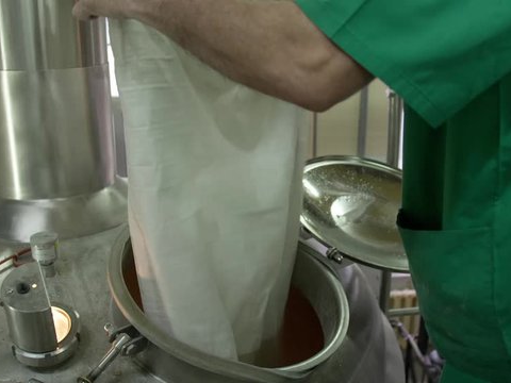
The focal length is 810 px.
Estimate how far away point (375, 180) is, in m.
2.244
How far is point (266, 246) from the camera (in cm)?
167.6
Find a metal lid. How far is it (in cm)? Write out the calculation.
Location: (355, 210)
Edges: (317, 159), (400, 270)
Apparent size = √((400 - 317)² + (270 - 159)²) = 139 px
True size ≈ 36.5 cm
Distance = focal length · true size / apparent size = 810 · 36.5 / 139 = 212.7 cm
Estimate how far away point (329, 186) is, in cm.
217.2
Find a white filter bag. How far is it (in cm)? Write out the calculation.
Location: (209, 196)
Edges: (164, 36), (244, 359)
Apparent size = √((244 - 164)² + (359 - 36)²) = 333 px
True size ≈ 65.2 cm
Distance = focal length · true size / apparent size = 810 · 65.2 / 333 = 158.6 cm
